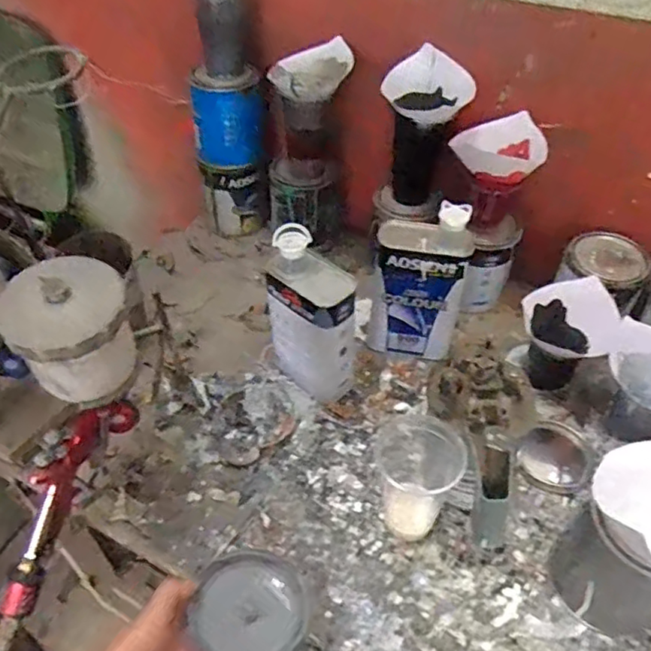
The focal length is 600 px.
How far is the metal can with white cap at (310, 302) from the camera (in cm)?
74.3
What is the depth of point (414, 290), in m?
0.751
